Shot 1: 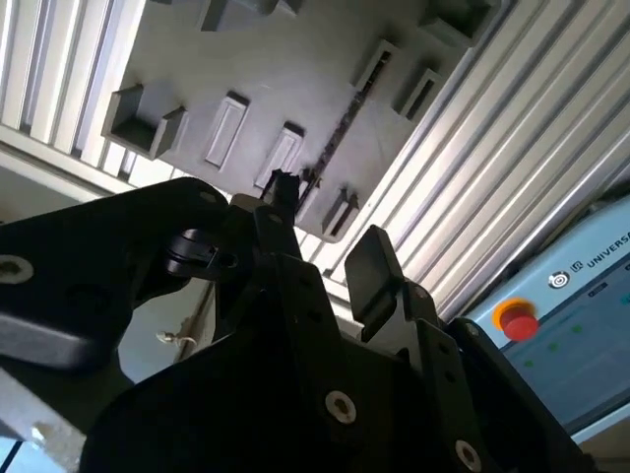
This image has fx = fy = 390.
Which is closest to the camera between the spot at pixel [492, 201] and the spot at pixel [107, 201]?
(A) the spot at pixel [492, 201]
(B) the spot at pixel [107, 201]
B
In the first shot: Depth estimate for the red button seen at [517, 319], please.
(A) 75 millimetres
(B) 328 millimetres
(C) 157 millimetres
B
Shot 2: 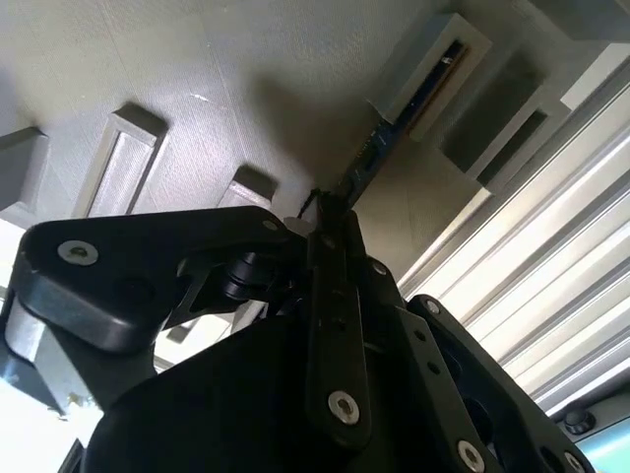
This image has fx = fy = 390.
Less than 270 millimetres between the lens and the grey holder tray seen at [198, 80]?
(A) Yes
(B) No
A
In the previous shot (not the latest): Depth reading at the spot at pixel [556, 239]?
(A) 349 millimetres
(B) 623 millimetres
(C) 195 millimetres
A
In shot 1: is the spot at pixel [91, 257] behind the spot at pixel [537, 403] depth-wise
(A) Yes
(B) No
B
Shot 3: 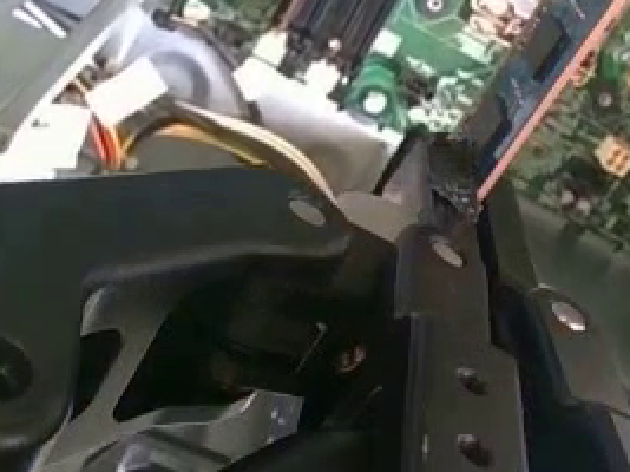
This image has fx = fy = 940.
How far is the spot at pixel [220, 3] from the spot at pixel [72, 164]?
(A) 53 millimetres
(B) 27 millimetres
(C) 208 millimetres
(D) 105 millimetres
D
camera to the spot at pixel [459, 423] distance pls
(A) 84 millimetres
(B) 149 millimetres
A
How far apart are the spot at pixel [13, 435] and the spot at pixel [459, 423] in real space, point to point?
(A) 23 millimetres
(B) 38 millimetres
B
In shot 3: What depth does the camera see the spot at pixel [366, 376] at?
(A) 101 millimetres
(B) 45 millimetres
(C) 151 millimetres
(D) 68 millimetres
A
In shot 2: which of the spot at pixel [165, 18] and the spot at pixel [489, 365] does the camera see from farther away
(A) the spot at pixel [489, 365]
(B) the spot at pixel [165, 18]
B
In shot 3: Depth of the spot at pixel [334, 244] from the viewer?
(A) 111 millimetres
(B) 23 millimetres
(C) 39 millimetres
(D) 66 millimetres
A
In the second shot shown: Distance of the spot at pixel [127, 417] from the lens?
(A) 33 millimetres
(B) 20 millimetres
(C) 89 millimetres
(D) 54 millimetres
D
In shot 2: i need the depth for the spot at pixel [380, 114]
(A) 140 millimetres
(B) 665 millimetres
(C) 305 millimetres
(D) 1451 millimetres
A
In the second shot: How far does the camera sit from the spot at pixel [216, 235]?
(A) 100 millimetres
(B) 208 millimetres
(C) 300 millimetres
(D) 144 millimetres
A
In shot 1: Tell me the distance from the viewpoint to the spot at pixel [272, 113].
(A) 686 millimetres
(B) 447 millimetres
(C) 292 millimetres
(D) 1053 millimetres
C
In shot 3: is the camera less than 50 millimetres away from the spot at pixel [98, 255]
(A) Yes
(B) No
B
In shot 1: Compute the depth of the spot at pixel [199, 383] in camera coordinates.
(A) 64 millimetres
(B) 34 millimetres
A
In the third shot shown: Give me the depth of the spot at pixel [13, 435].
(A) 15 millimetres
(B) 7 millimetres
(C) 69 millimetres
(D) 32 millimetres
C
